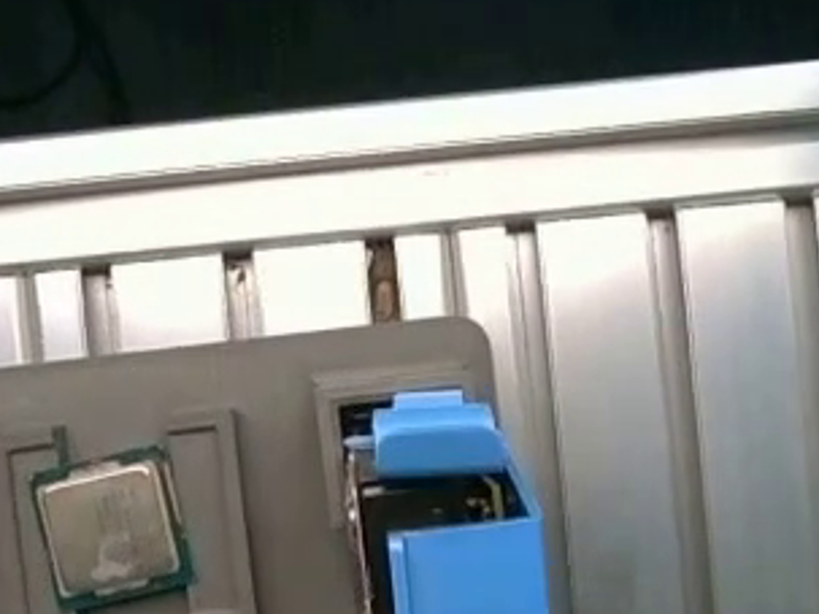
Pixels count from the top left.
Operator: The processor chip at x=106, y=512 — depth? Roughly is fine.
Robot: Approx. 28 cm
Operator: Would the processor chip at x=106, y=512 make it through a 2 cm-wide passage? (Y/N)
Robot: N
